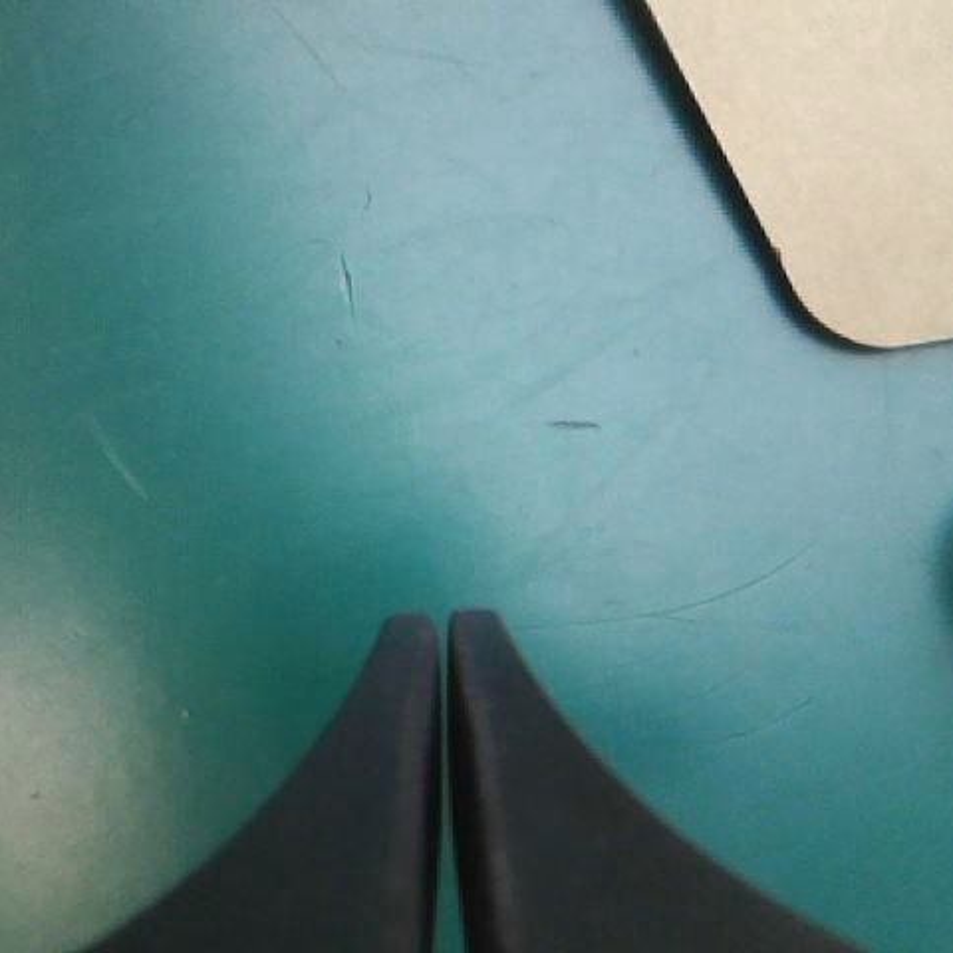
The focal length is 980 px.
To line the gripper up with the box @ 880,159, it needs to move 8 cm to the right.
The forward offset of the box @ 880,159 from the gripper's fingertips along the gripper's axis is 9 cm.
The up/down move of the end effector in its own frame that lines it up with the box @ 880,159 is 5 cm up.
